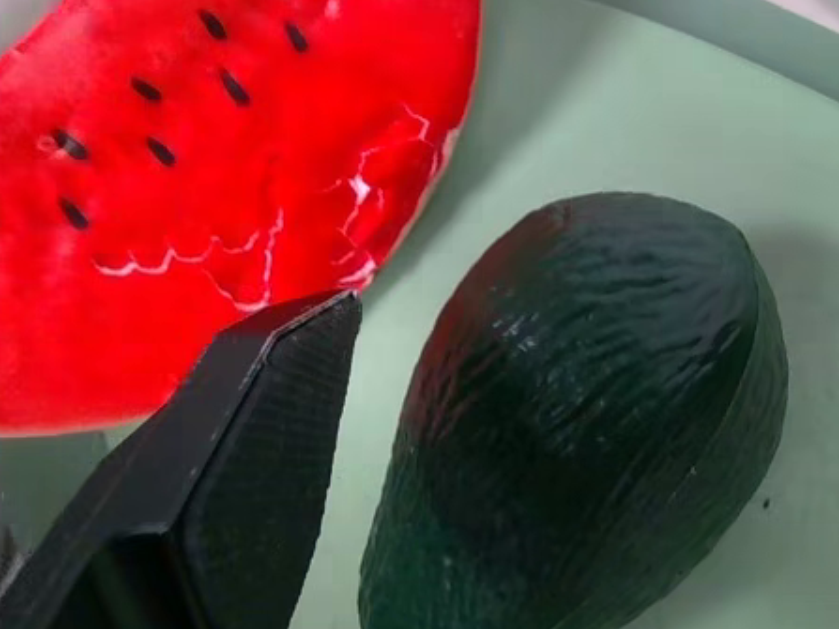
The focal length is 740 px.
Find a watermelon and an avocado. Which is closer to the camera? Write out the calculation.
Watermelon: at (207, 179), depth ≈ 13.5 cm
Avocado: at (580, 425), depth ≈ 9.2 cm
Compare the depths: 9.2 < 13.5
Closer: avocado
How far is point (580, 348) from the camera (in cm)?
9.4
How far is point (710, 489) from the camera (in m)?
0.099
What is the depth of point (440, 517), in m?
0.102
